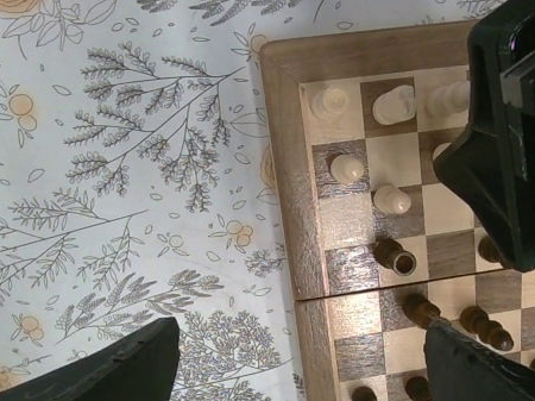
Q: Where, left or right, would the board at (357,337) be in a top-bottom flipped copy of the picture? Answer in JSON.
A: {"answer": "right"}
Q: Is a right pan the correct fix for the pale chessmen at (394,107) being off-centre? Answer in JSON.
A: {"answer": "yes"}
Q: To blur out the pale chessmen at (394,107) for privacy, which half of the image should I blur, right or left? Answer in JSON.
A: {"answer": "right"}
